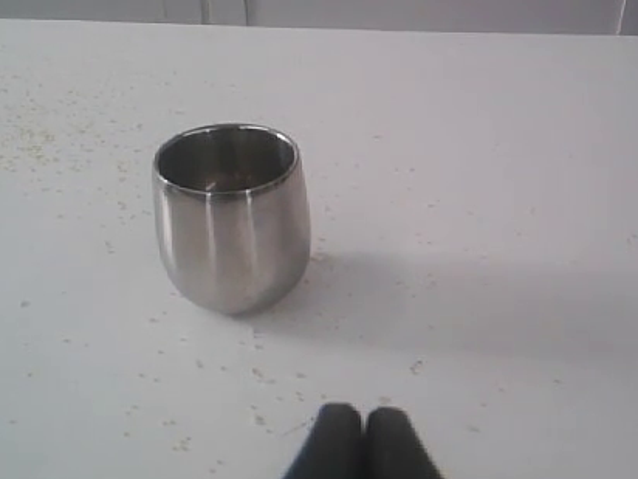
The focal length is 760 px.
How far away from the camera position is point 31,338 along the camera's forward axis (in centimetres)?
38.7

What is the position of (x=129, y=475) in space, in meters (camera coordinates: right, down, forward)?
(-0.077, 0.096, 0.317)

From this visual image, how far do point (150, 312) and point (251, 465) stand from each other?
0.115m

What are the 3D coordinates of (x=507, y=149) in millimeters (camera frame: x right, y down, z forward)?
(131, -62, 525)

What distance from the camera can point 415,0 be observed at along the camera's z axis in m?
0.860

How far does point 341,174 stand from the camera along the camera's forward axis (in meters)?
0.506

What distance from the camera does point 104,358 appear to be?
373 millimetres

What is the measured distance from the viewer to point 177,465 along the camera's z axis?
0.320 metres

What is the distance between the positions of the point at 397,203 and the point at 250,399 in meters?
0.177

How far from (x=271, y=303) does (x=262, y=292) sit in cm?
1.3

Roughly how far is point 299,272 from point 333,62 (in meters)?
0.307

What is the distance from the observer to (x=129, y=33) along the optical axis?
28.30 inches

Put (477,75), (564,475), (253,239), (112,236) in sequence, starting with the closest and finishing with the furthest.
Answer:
(564,475)
(253,239)
(112,236)
(477,75)

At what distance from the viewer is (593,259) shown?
0.420m

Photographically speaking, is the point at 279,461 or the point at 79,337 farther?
the point at 79,337

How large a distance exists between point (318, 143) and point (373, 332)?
0.200 metres

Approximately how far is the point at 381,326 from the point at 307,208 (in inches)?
2.80

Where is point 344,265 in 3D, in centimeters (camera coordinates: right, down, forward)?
(1.4, 1.5, 42.6)

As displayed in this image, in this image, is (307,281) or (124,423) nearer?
(124,423)

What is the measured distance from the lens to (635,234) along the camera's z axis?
0.437 metres

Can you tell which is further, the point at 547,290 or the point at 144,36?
the point at 144,36

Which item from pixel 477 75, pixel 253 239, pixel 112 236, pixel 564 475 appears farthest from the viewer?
pixel 477 75

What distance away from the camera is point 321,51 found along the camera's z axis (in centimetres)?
67.3
